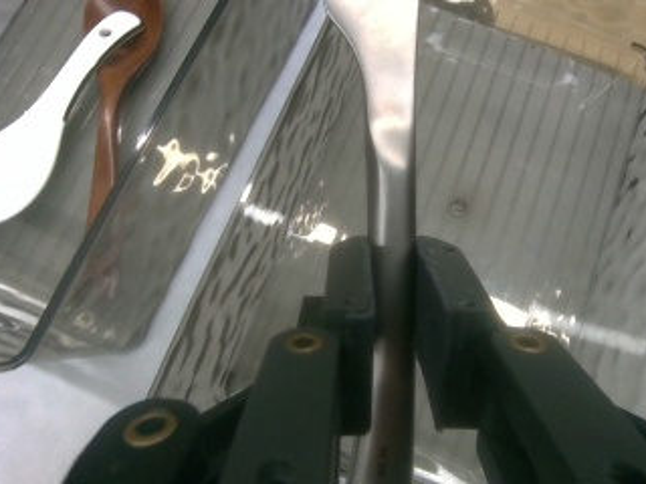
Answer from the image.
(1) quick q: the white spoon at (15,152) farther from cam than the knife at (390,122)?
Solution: yep
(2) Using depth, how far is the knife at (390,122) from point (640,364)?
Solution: around 13.9 centimeters
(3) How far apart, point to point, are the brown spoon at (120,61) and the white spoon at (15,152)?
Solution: around 6.6 centimeters
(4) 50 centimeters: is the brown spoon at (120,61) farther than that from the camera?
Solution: nope
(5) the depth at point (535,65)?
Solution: around 22.9 centimeters
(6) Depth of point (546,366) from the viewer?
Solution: around 6.2 centimeters
